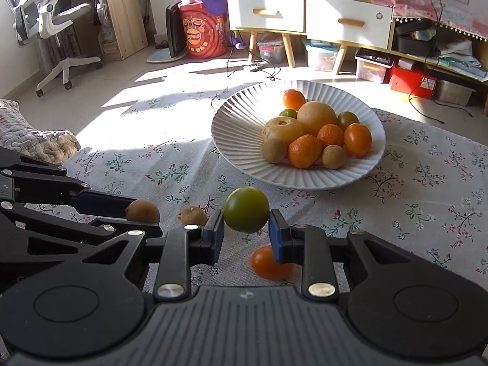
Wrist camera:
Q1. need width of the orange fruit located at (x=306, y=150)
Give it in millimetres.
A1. I'd put it at 38mm.

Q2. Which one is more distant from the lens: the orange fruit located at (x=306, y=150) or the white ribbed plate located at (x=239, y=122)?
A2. It would be the white ribbed plate.

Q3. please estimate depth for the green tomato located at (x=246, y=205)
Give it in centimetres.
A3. Around 14.3cm.

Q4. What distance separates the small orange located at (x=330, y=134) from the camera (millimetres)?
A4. About 265mm from the camera.

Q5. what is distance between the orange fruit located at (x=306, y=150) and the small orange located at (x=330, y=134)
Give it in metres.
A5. It's about 0.037m.

